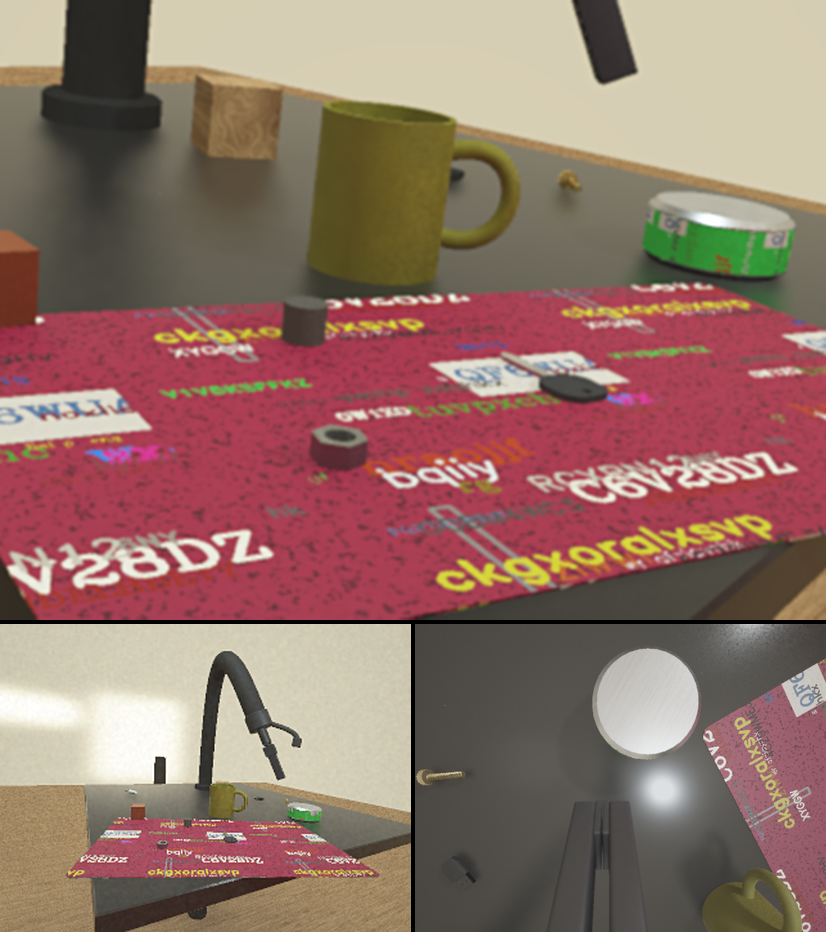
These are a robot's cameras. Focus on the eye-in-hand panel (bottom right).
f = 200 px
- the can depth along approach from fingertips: 9 centimeters
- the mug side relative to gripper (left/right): right
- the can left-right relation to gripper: right
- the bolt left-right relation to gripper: left
